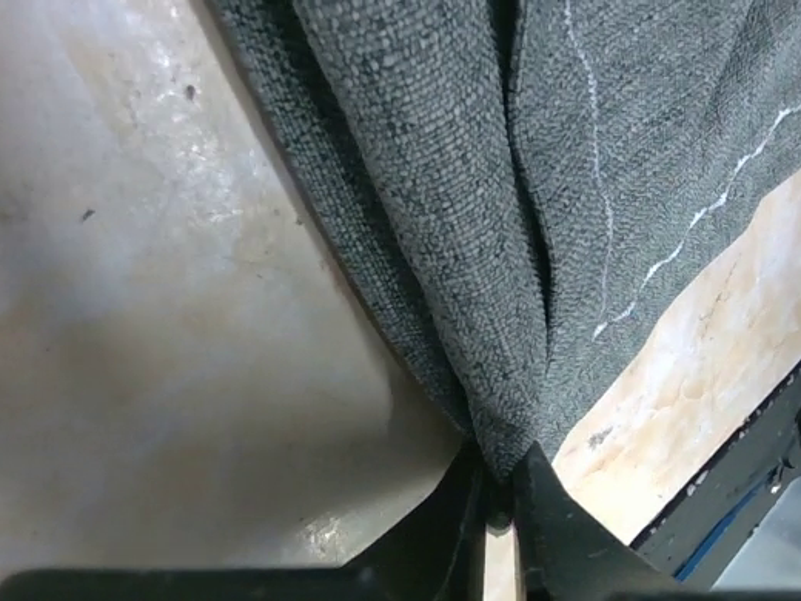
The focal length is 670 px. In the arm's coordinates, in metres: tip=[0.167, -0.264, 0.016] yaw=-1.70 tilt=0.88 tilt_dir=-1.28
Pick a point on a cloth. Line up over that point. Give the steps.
Cloth: pixel (541, 147)
Where the gripper would land: (479, 443)
Offset right in the picture ≈ 0.007 m
Offset up in the picture ≈ 0.067 m
Picture right, in the arm's axes = (cos(yaw), sin(yaw)) = (cos(-1.70), sin(-1.70)) = (-0.129, -0.992)
Picture up, in the arm's axes = (-sin(yaw), cos(yaw)) = (0.992, -0.129)
Move = offset right × picture right + offset up × picture up = 0.007 × (-0.129, -0.992) + 0.067 × (0.992, -0.129) = (0.066, -0.016) m
New position = tip + move = (0.167, -0.264) + (0.066, -0.016) = (0.233, -0.280) m
Length of the move = √(0.066² + (-0.016)²) = 0.068 m
Lined up already (within 0.02 m)? 0.068 ≥ 0.02, so no
